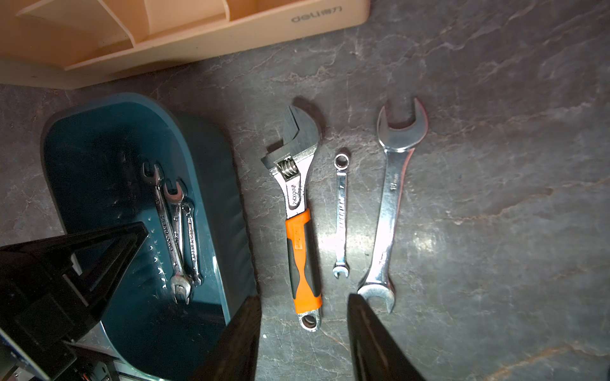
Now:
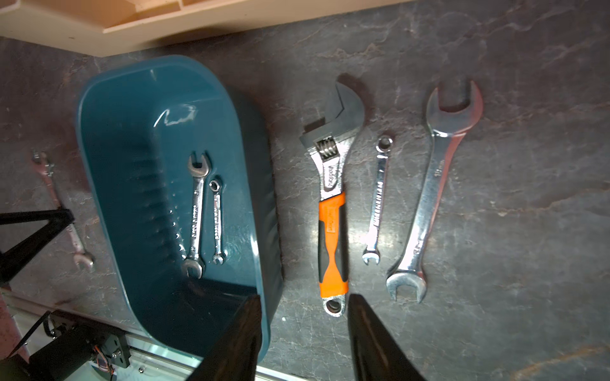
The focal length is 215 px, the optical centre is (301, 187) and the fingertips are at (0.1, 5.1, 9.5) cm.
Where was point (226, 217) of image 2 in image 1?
[201, 239]
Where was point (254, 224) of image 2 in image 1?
[214, 248]
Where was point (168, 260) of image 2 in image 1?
[147, 284]
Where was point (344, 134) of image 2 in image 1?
[302, 154]
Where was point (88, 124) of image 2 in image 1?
[55, 157]
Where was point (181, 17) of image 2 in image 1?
[135, 54]
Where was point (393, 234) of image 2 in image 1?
[359, 247]
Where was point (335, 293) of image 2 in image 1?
[309, 308]
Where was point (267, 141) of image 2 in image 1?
[232, 163]
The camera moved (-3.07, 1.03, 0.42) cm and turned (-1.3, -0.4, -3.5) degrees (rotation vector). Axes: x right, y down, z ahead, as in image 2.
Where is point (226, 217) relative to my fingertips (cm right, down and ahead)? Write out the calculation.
Same point in image 1: (201, 239)
Lens distortion: small
With the camera's turn undone = (201, 239) rotated by (1.3, 0.4, 3.5) degrees = (200, 228)
Disparity in x = 200 - 226 = -26 px
Pixels from centre = 200 - 301 = -101 px
Depth = (focal length * move right - pixels from centre * move ahead) / disparity = (215 * (-3.07) - (-101) * 0.42) / (-26) = (-660.05 - (-42.42)) / (-26) = -617.63 / (-26) = 23.8 cm
Right of the camera: about -8.3 cm
Down from the camera: about 3.1 cm
From the fingertips = (right, down, depth) - fingertips = (-8.3, 3.1, 23.8) - (0.1, 5.1, 9.5) = (-8.4, -2.0, 14.3) cm
Between the fingers? no
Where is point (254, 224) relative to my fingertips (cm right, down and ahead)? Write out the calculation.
Same point in image 1: (214, 248)
Lens distortion: small
With the camera's turn undone = (214, 248) rotated by (1.3, 0.4, 3.5) degrees = (213, 237)
Disparity in x = 213 - 254 = -41 px
Pixels from centre = 213 - 301 = -88 px
Depth = (focal length * move right - pixels from centre * move ahead) / disparity = (215 * (-3.07) - (-88) * 0.42) / (-41) = (-660.05 - (-36.96)) / (-41) = -623.09 / (-41) = 15.2 cm
Right of the camera: about -3.3 cm
Down from the camera: about 2.4 cm
From the fingertips = (right, down, depth) - fingertips = (-3.3, 2.4, 15.2) - (0.1, 5.1, 9.5) = (-3.4, -2.7, 5.7) cm
Between the fingers? no
